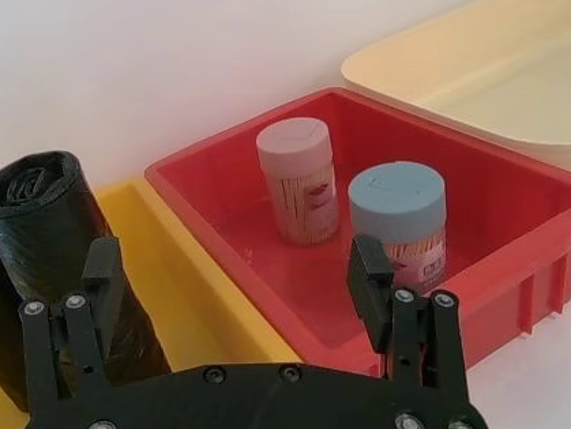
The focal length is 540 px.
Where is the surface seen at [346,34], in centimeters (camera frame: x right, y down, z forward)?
(5.8, -17.2, 51.4)

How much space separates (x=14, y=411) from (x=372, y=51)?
16.08 inches

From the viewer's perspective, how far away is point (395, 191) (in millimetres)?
286

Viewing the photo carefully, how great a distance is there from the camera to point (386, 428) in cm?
11.1

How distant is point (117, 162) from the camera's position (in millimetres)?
438

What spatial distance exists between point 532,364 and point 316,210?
0.155 metres

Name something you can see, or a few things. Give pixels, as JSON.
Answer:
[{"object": "bag", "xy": [53, 230]}]

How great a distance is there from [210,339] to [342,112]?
225 mm

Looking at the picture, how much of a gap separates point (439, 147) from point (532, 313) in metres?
0.124

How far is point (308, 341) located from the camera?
234 millimetres

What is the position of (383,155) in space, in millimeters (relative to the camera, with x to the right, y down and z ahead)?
(75, -46, 422)

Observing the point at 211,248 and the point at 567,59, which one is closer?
the point at 211,248

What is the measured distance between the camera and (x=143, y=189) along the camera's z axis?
0.371 m

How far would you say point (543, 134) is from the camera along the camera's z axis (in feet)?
1.518

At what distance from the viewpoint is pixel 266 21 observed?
0.464 metres

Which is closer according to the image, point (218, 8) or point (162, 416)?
point (162, 416)

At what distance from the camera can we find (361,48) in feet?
1.739

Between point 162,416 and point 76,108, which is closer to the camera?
point 162,416
